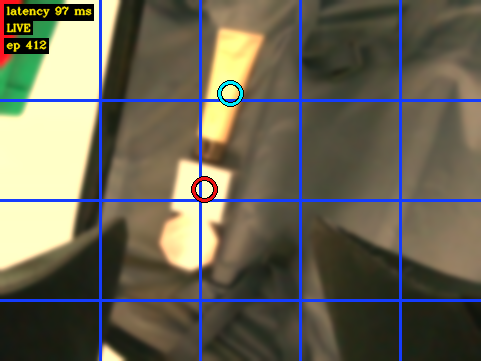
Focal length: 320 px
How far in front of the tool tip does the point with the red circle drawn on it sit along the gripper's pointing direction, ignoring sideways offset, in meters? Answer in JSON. {"estimate_m": 0.131}
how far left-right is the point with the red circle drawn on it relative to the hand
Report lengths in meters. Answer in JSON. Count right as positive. {"right_m": -0.016}
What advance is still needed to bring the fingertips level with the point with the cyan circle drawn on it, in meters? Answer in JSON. {"estimate_m": 0.220}
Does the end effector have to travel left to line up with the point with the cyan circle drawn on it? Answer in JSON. {"estimate": false}
